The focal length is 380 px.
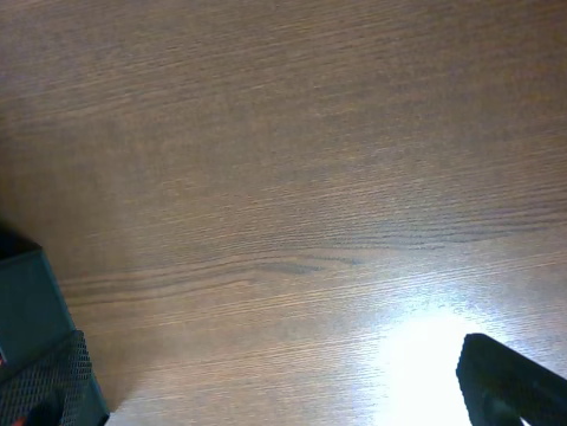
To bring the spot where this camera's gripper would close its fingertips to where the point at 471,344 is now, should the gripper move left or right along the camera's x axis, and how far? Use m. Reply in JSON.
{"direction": "right", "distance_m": 0.047}

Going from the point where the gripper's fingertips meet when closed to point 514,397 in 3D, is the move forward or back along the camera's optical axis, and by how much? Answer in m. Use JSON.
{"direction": "back", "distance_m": 0.019}

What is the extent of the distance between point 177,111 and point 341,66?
149 millimetres

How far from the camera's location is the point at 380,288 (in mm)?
357

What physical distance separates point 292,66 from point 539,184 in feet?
0.793

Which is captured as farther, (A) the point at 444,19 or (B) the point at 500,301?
(B) the point at 500,301

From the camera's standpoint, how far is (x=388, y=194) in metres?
0.346

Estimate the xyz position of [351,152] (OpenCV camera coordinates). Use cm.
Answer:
(6.0, -5.4, 34.1)

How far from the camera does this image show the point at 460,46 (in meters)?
0.329

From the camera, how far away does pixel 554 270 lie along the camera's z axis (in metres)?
0.354

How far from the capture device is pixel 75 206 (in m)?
0.349

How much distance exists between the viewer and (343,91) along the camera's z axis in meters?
0.334

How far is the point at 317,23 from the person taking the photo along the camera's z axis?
32.7 cm

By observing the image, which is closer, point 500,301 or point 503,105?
point 503,105

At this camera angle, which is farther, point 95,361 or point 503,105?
point 95,361

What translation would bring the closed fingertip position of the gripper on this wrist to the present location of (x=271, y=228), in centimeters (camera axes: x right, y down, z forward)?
(-0.9, -2.0, 25.6)

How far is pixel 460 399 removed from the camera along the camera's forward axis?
373mm

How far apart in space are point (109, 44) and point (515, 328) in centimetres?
45.1

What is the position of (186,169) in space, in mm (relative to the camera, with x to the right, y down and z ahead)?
(-88, -39, 344)

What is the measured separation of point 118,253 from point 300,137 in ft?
0.655

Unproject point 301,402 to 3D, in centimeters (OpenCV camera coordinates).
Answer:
(1.8, 18.5, 37.4)

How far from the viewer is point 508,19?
0.326 metres

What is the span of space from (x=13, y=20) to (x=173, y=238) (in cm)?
23.8

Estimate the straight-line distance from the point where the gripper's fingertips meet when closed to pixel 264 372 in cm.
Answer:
30.0

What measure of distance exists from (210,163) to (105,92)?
113mm
